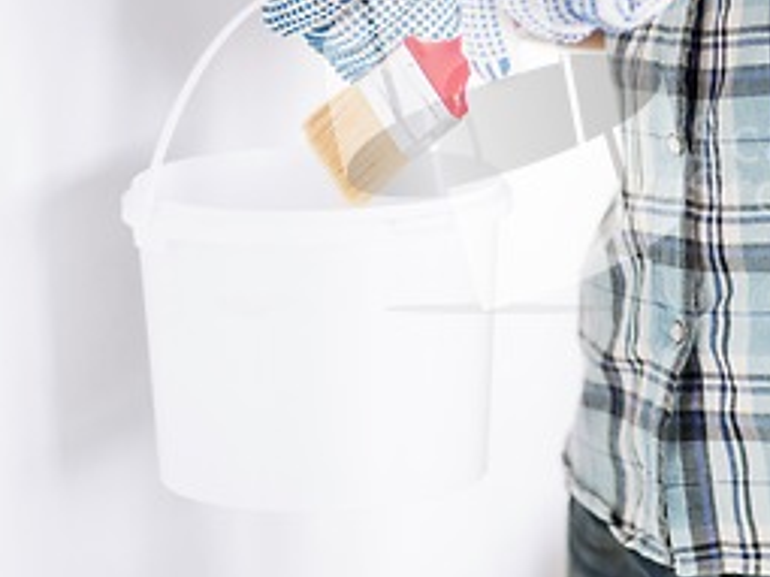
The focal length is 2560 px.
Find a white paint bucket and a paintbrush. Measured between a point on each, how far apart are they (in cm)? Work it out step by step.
White paint bucket: pixel (312, 327), depth ≈ 142.9 cm
Paintbrush: pixel (391, 116), depth ≈ 149.8 cm
Difference in the image plane ≈ 12.3 cm
Depth difference = 149.8 - 142.9 = 6.9 cm
Distance = √(difference in the image plane² + depth difference²) = √(12.3² + 6.9²) = 14.1 cm
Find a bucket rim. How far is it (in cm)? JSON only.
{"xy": [300, 219], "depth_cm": 140.3}
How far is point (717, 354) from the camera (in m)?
1.40
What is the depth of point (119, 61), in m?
1.56
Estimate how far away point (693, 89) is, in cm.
141.7
